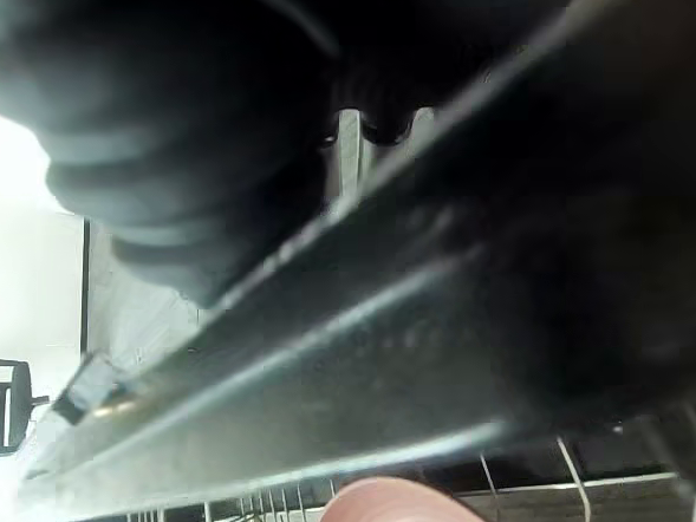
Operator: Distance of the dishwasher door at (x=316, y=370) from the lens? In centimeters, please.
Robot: 5.5
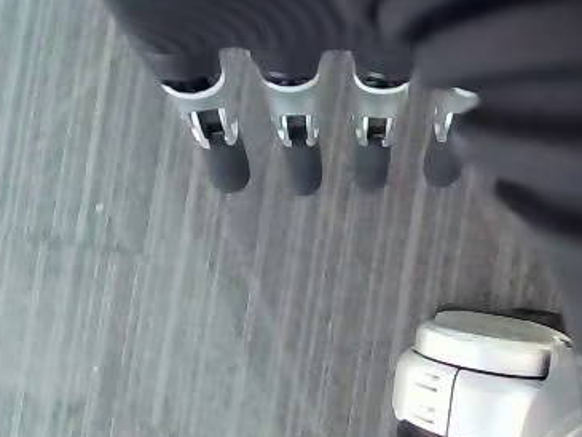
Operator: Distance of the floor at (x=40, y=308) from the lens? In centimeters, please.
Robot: 70.5
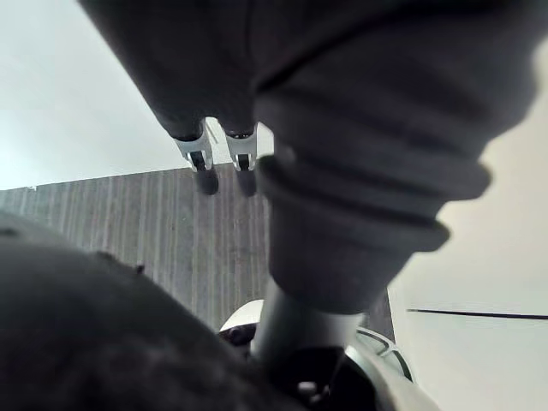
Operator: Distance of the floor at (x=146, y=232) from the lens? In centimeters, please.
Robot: 67.0
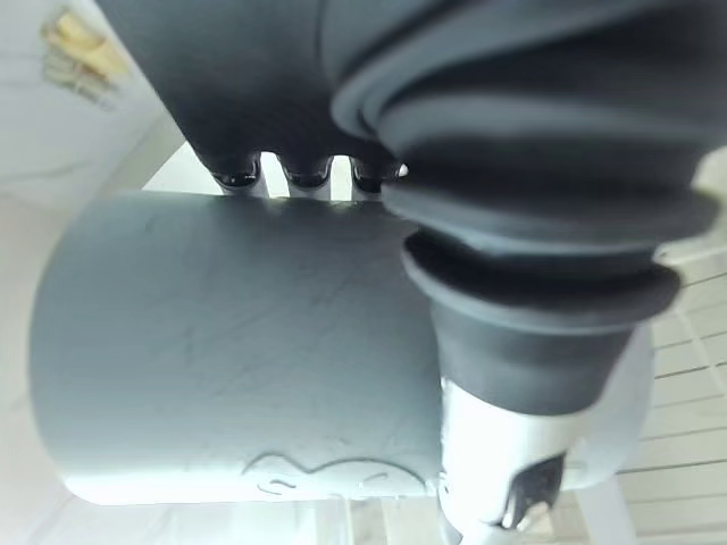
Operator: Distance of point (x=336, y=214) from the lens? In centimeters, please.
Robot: 9.5
